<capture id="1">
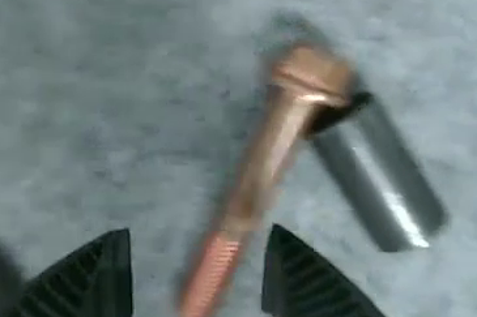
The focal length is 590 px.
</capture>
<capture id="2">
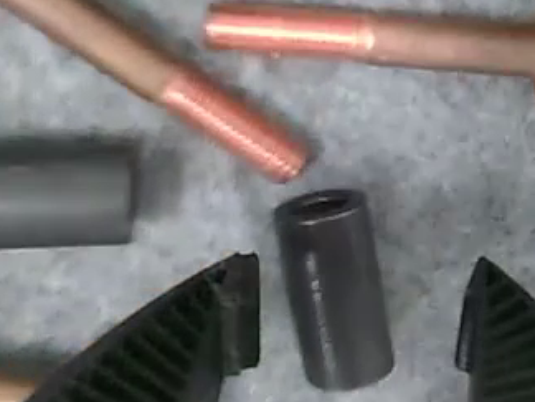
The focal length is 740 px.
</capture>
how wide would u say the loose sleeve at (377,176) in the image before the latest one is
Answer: 1.7cm.
